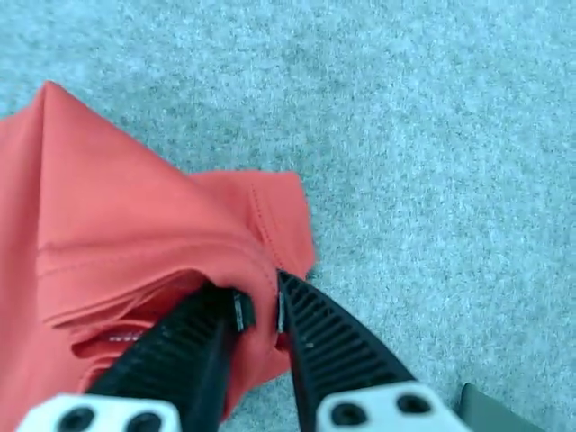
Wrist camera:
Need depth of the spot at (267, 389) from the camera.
Approximately 22.0 centimeters.
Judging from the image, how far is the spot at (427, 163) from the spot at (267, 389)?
Approximately 17.4 centimeters.
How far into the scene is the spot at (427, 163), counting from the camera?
Approximately 27.5 centimeters.
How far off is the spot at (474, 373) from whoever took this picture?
Approximately 26.5 centimeters.
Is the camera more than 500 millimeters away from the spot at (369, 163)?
No.
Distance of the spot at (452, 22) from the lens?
Approximately 29.7 centimeters.
